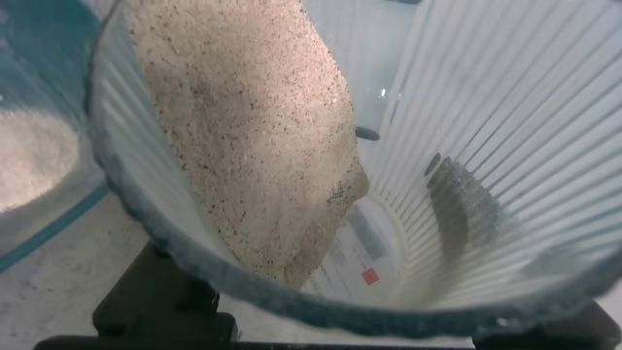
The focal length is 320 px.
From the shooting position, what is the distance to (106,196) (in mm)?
249

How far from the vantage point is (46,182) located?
207mm

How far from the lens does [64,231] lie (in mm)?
225

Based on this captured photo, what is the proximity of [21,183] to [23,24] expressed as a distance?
0.104 m

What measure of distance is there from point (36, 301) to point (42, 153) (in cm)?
9.9

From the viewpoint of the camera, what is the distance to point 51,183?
8.21 inches

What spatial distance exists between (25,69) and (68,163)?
7.0 cm

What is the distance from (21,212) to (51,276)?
0.050m

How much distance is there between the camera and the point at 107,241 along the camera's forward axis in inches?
9.57

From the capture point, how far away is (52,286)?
0.214 m

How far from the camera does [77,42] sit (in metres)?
0.206

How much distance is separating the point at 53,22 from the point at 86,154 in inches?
3.44

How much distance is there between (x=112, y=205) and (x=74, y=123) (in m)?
0.067

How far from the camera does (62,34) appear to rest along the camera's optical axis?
0.205m

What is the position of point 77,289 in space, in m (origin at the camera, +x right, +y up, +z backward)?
(-0.166, -0.079, -0.223)

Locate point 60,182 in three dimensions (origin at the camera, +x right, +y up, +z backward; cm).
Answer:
(-16.9, -0.3, -21.3)

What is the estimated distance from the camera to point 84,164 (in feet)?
0.745

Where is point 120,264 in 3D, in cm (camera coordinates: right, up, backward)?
(-14.8, -6.8, -24.6)
